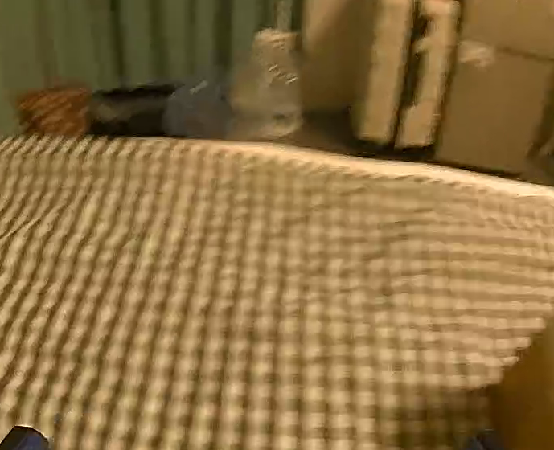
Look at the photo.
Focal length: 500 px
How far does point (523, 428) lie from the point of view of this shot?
27.3 cm
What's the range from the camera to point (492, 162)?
181.2 cm
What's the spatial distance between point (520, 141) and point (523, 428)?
174.2 cm
